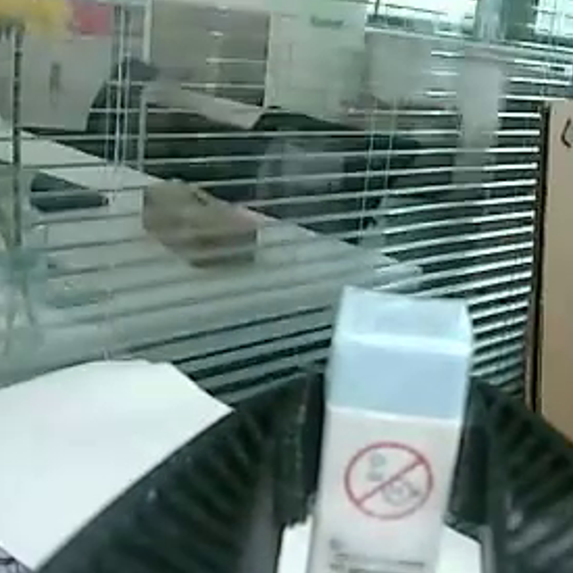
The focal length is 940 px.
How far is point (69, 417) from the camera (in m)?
0.72
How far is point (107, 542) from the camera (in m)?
0.10
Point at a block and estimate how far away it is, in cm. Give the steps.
Pixel: (388, 549)
Endpoints: (313, 517), (441, 533)
Span in the image = √((441 − 313)² + (533 − 517)²) = 129 px
True span ≈ 1.8 cm
Distance from the camera = focal length × true span ÷ span in the image = 940 × 1.8 ÷ 129 = 13.1 cm
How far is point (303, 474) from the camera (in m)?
0.12
